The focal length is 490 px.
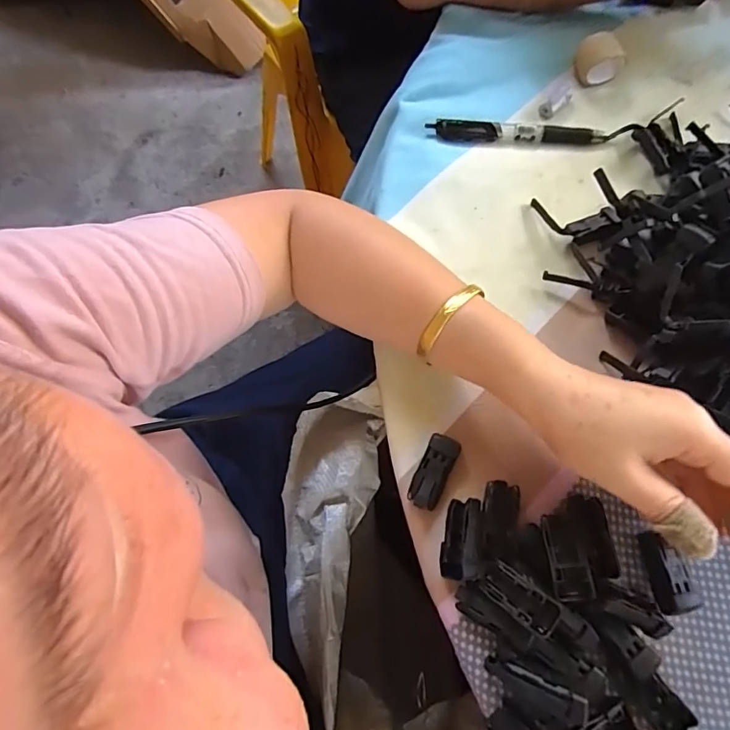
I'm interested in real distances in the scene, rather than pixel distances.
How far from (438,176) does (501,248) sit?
0.080 metres

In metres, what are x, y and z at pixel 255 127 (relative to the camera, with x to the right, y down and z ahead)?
(-0.354, -0.767, 1.590)

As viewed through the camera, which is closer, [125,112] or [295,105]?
[295,105]

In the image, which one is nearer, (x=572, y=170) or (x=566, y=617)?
(x=566, y=617)

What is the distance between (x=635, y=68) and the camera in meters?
0.415

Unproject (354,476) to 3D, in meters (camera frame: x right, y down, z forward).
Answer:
(-0.011, 0.121, 0.535)

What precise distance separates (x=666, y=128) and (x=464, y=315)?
0.274m

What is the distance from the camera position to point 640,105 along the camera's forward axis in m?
0.407

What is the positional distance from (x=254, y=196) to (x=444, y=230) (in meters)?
0.143

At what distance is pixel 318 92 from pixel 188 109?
862 millimetres

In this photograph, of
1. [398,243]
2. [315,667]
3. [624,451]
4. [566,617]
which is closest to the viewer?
[624,451]

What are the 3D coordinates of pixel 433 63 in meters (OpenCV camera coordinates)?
(0.060, -0.265, 0.432)

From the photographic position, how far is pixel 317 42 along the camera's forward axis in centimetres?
85.1

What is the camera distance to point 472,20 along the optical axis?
1.484 feet

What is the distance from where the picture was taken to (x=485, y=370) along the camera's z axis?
281 mm

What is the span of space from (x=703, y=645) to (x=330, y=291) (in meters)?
0.313

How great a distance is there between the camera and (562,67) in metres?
0.427

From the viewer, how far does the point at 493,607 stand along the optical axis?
280 mm

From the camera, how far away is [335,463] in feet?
1.829

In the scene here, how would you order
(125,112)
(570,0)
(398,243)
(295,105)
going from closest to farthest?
(398,243) → (570,0) → (295,105) → (125,112)

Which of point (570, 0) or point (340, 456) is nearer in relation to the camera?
point (570, 0)

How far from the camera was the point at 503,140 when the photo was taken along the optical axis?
0.401 meters

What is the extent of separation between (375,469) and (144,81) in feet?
5.602
